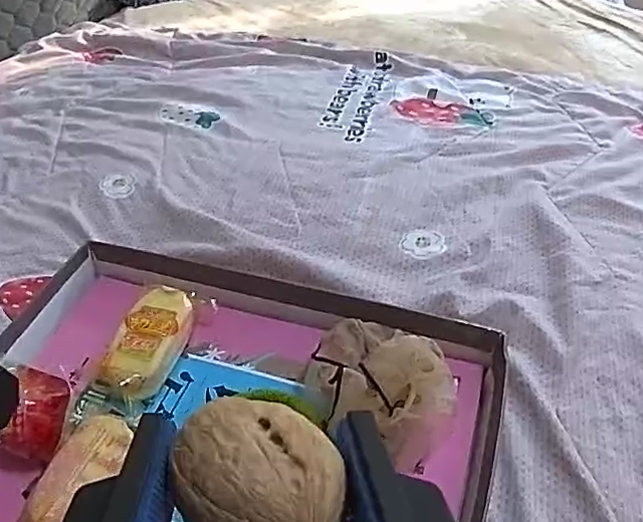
distant one of the spot at (x=465, y=296), the spot at (x=213, y=39): the spot at (x=213, y=39)
depth to the spot at (x=580, y=87): 768 millimeters
nearer the camera, the spot at (x=411, y=472) or the spot at (x=315, y=292): the spot at (x=411, y=472)
the spot at (x=47, y=336) z-depth: 394 millimeters
the spot at (x=3, y=56) range from camera: 887 millimeters
